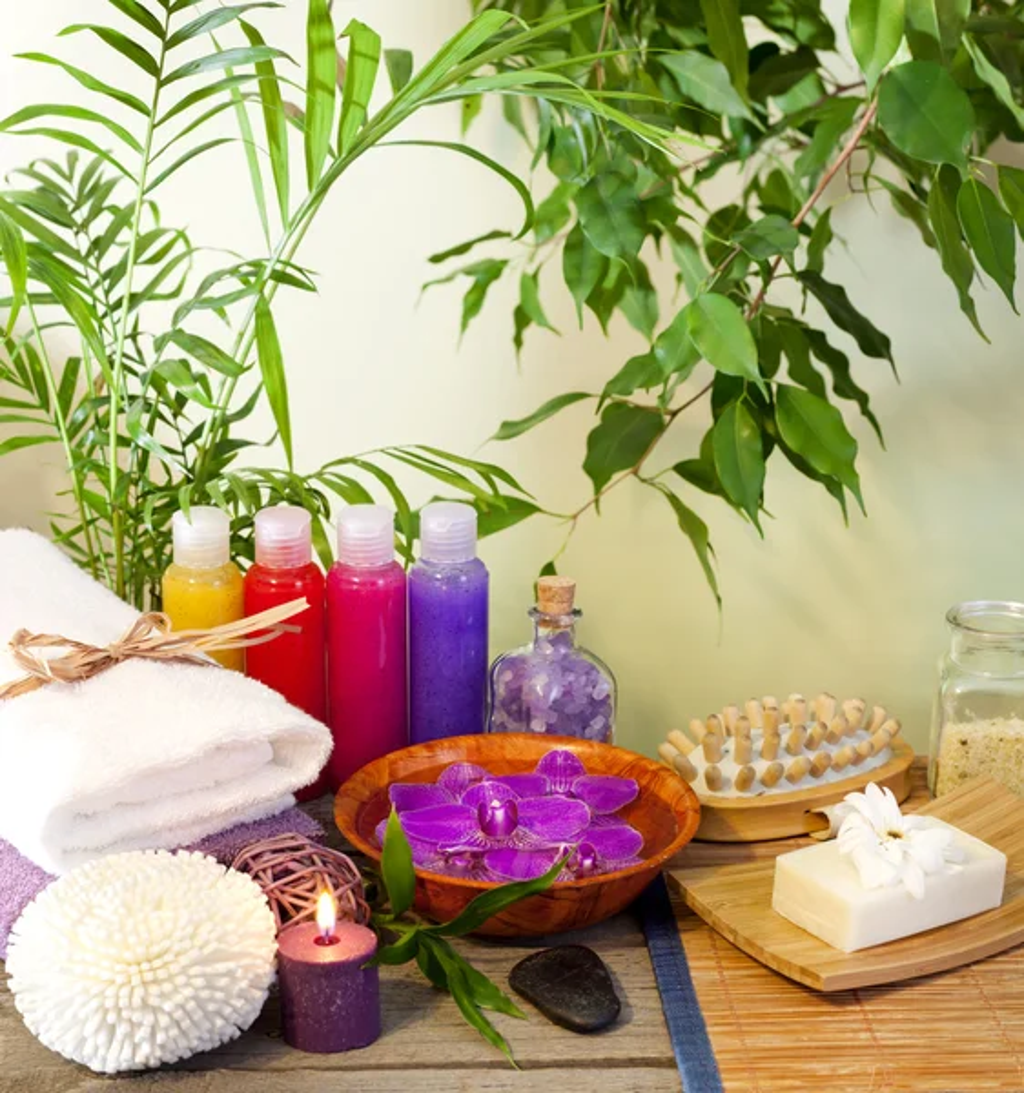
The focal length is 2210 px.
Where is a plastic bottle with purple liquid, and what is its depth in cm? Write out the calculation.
Pixel: (447, 627)
Edges: (445, 735), (449, 501)
Apparent size = sqrt((449 - 445)^2 + (735 - 501)^2) = 234 px
Real size ≈ 10.8 cm
Distance from the camera = focal length * real size / apparent size = 2210 * 10.8 / 234 = 102.0 cm
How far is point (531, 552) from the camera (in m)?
1.291
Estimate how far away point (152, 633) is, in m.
0.953
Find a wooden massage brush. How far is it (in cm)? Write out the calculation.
Pixel: (786, 751)
Edges: (665, 764), (901, 738)
Apparent size = sqrt((901 - 665)^2 + (764 - 738)^2) = 237 px
Real size ≈ 10.9 cm
Distance from the camera = focal length * real size / apparent size = 2210 * 10.9 / 237 = 101.6 cm
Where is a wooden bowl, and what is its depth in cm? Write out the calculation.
Pixel: (523, 755)
Edges: (334, 806), (687, 842)
Apparent size = sqrt((687 - 334)^2 + (842 - 806)^2) = 355 px
Real size ≈ 15.3 cm
Distance from the camera = focal length * real size / apparent size = 2210 * 15.3 / 355 = 95.2 cm
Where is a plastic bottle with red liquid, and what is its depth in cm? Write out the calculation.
Pixel: (308, 640)
Edges: (279, 509), (308, 800)
Apparent size = sqrt((308 - 279)^2 + (800 - 509)^2) = 292 px
Real size ≈ 13.5 cm
Distance from the camera = focal length * real size / apparent size = 2210 * 13.5 / 292 = 102.2 cm
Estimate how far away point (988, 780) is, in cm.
100.7
